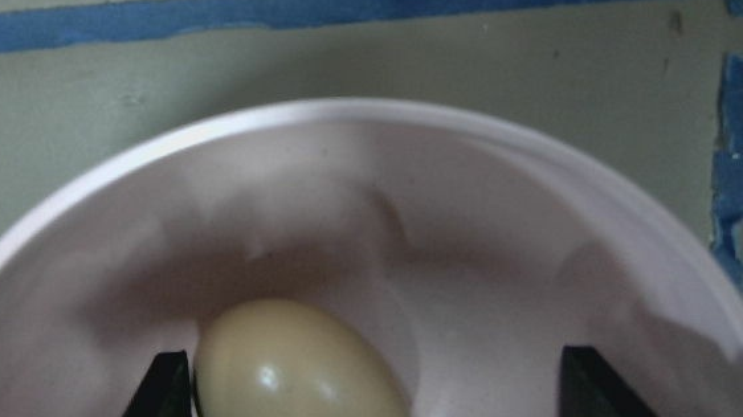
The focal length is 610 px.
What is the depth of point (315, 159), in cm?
14.6
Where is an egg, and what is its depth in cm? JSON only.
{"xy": [294, 388], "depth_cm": 13.4}
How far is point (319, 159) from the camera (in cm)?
14.6
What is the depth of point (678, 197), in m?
0.165
